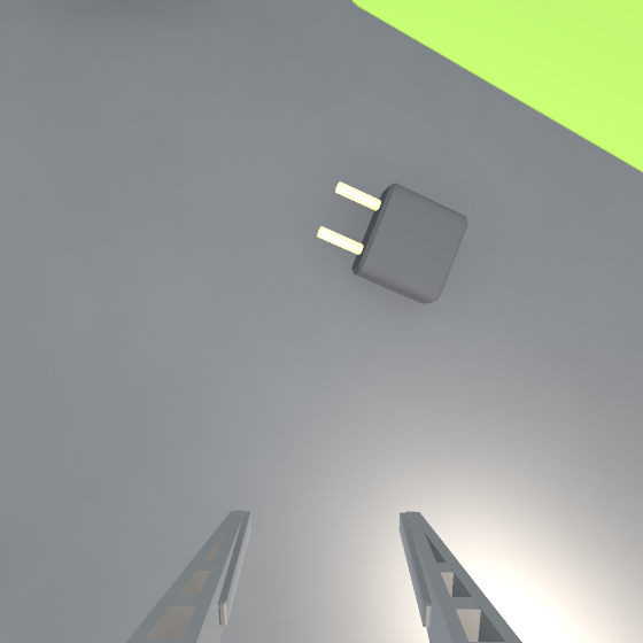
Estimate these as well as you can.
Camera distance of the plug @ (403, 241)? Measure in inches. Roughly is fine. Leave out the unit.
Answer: 6
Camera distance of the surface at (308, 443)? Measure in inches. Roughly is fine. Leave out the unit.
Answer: 7
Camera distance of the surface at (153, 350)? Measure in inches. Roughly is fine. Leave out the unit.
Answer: 7
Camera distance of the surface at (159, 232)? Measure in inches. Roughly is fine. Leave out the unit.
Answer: 7
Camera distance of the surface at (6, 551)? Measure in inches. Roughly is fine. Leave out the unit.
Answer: 6
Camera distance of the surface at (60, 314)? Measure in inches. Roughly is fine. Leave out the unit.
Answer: 6
